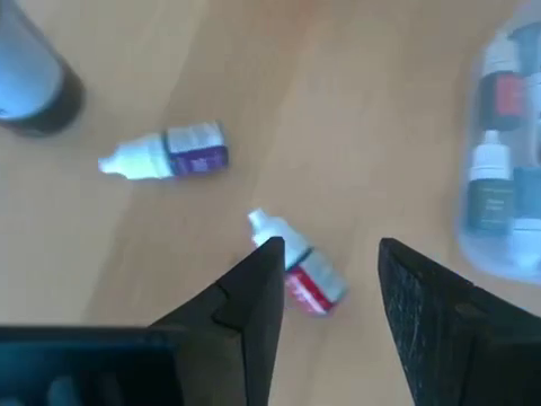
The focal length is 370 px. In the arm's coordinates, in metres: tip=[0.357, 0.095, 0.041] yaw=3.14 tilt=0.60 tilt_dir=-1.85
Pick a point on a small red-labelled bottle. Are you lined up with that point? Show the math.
Small red-labelled bottle: at (312, 280)
Spot straight below the gripper: (308, 270)
Error right in the picture ≈ 0.002 m
Error up in the picture ≈ -0.004 m
Picture right, in the arm's axes = (cos(yaw), sin(yaw)) = (cos(3.14), sin(3.14)) = (-1.000, 0.002)
Picture up, in the arm's axes = (-sin(yaw), cos(yaw)) = (-0.002, -1.000)
Move = error right × picture right + error up × picture up = 0.002 × (-1.000, 0.002) + (-0.004) × (-0.002, -1.000) = (-0.002, 0.004) m
Target = tip + move = (0.357, 0.095) + (-0.002, 0.004) = (0.355, 0.099) m
Length of the move = √((-0.002)² + 0.004²) = 0.004 m
Lined up (within 0.02 m)? 0.004 < 0.02, so yes
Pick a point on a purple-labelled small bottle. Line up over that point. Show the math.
Purple-labelled small bottle: at (185, 151)
Spot straight below the gripper: (308, 270)
Error right in the picture ≈ -0.048 m
Error up in the picture ≈ 0.044 m
Picture right, in the arm's axes = (cos(yaw), sin(yaw)) = (cos(3.14), sin(3.14)) = (-1.000, 0.002)
Picture up, in the arm's axes = (-sin(yaw), cos(yaw)) = (-0.002, -1.000)
Move = error right × picture right + error up × picture up = -0.048 × (-1.000, 0.002) + 0.044 × (-0.002, -1.000) = (0.048, -0.044) m
Target = tip + move = (0.357, 0.095) + (0.048, -0.044) = (0.405, 0.051) m
Length of the move = √(0.048² + (-0.044)²) = 0.065 m
Lined up already (within 0.02 m)? 0.065 ≥ 0.02, so no
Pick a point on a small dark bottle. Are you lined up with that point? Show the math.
Small dark bottle: at (5, 73)
Spot straight below the gripper: (308, 270)
Error right in the picture ≈ -0.095 m
Error up in the picture ≈ 0.054 m
Picture right, in the arm's axes = (cos(yaw), sin(yaw)) = (cos(3.14), sin(3.14)) = (-1.000, 0.002)
Picture up, in the arm's axes = (-sin(yaw), cos(yaw)) = (-0.002, -1.000)
Move = error right × picture right + error up × picture up = -0.095 × (-1.000, 0.002) + 0.054 × (-0.002, -1.000) = (0.095, -0.054) m
Target = tip + move = (0.357, 0.095) + (0.095, -0.054) = (0.452, 0.041) m
Length of the move = √(0.095² + (-0.054)²) = 0.109 m
Lined up (within 0.02 m)? 0.109 ≥ 0.02, so no
